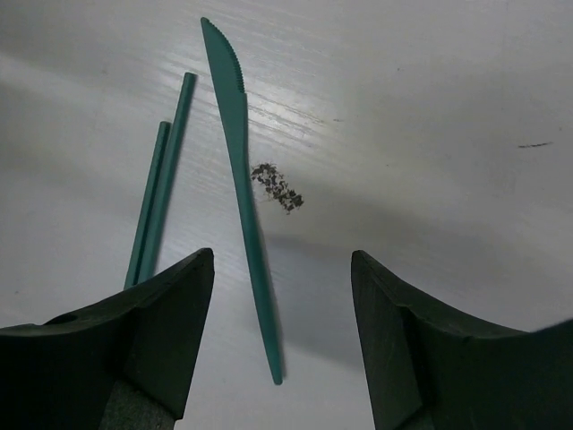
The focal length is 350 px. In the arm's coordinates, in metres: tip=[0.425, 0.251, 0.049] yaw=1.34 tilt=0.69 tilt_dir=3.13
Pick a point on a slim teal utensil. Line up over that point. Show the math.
Slim teal utensil: at (164, 138)
Going straight down, the gripper lands at: (293, 239)
Offset right in the picture ≈ -0.065 m
Offset up in the picture ≈ 0.050 m
Picture right, in the arm's axes = (cos(yaw), sin(yaw)) = (cos(1.34), sin(1.34)) = (0.229, 0.973)
Picture up, in the arm's axes = (-sin(yaw), cos(yaw)) = (-0.973, 0.229)
Move = offset right × picture right + offset up × picture up = -0.065 × (0.229, 0.973) + 0.050 × (-0.973, 0.229) = (-0.064, -0.052) m
Target = tip + move = (0.425, 0.251) + (-0.064, -0.052) = (0.361, 0.199) m
Distance to move = √((-0.064)² + (-0.052)²) = 0.082 m
Already lined up (within 0.02 m)? 0.082 ≥ 0.02, so no
